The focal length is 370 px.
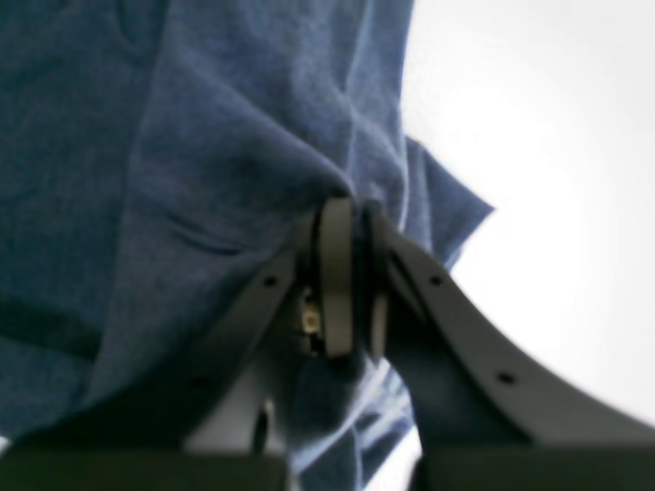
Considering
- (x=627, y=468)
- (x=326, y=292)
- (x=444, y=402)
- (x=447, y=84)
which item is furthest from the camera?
(x=447, y=84)

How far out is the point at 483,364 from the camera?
2.32 inches

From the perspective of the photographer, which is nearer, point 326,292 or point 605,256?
point 326,292

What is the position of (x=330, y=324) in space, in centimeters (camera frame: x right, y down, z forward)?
(0.1, 2.1, 10.0)

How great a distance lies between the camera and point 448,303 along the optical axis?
7.5 centimetres

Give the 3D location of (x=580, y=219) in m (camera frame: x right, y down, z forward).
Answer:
(0.166, -0.017, 0.233)

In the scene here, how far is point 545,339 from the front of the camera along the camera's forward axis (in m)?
0.228

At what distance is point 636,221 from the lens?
0.244 meters

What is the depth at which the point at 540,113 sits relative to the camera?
0.225 m

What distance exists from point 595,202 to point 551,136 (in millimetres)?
55

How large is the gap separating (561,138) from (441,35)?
3.96 inches

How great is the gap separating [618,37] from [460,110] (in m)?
0.136

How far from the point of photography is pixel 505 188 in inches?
8.67

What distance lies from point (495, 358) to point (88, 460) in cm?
5.6

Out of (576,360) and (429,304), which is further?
(576,360)

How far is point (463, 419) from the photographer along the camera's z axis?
0.062 metres

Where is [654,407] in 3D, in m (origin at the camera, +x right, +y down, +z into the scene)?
(0.235, 0.117, 0.250)

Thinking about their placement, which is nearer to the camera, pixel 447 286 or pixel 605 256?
pixel 447 286

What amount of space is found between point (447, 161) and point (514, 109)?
0.187 feet

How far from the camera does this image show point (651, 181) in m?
0.246

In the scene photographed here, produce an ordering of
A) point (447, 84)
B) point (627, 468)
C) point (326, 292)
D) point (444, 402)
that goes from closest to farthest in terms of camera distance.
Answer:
point (627, 468), point (444, 402), point (326, 292), point (447, 84)

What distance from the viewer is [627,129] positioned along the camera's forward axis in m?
0.241
